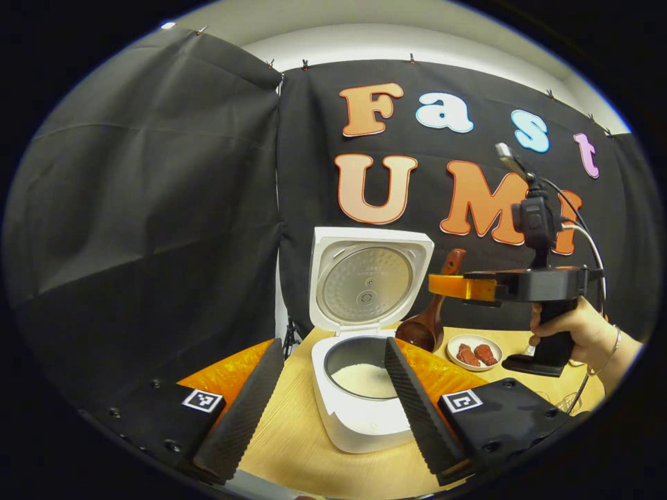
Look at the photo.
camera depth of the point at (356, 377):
0.441 metres
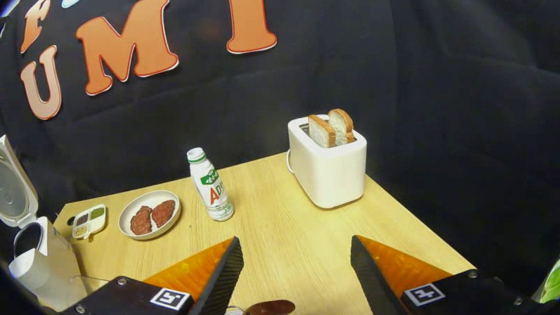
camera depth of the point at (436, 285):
0.064 metres
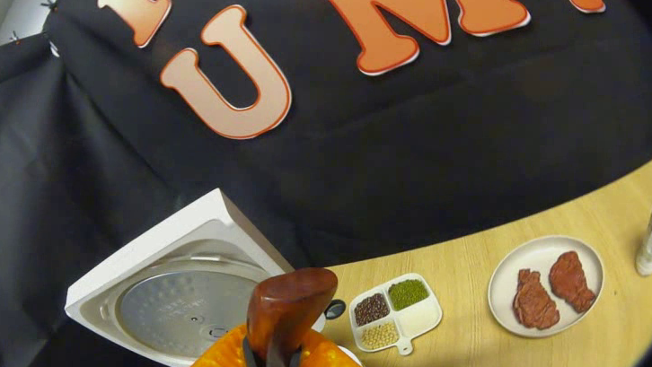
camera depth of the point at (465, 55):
0.433 metres
